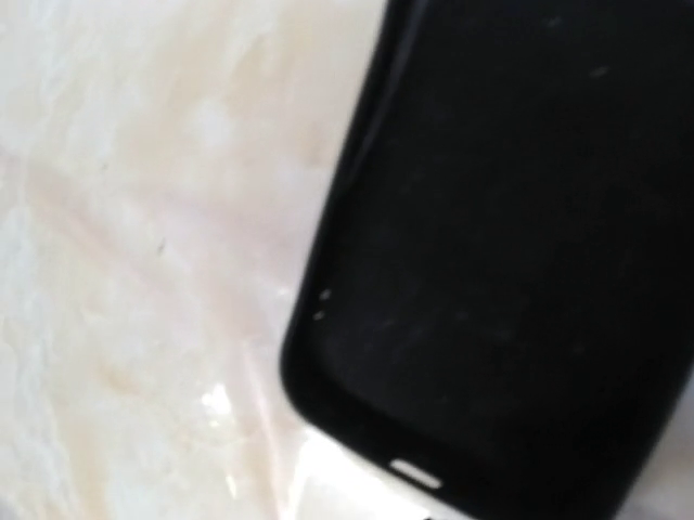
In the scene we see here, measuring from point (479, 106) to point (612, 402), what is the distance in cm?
6.3

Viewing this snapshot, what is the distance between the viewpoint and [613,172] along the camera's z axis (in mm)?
95

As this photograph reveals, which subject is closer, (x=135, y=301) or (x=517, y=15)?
(x=517, y=15)

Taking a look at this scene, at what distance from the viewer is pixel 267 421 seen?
0.136 metres

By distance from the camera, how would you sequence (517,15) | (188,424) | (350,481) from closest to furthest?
(517,15) → (350,481) → (188,424)

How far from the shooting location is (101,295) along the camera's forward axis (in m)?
0.165

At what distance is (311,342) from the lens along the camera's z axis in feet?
0.415

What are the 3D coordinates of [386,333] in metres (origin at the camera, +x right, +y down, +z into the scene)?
(0.010, 0.016, 0.117)

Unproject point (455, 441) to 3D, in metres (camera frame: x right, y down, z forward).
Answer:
(0.024, 0.038, 0.111)

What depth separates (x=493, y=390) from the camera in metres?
0.107

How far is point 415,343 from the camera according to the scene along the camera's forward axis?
114mm

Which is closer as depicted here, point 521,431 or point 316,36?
point 521,431

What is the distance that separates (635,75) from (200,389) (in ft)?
0.420

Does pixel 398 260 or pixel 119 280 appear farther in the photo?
pixel 119 280

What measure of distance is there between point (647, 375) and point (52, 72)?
203 millimetres

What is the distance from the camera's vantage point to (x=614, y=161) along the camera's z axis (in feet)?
0.312

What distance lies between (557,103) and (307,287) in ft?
0.221

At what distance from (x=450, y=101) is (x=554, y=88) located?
2.1 cm

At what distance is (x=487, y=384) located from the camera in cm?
10.7

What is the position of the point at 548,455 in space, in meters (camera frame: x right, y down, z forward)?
(0.041, 0.039, 0.102)

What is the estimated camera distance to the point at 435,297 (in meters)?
0.112

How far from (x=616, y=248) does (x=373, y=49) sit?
68mm

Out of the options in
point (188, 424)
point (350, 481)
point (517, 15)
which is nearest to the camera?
point (517, 15)
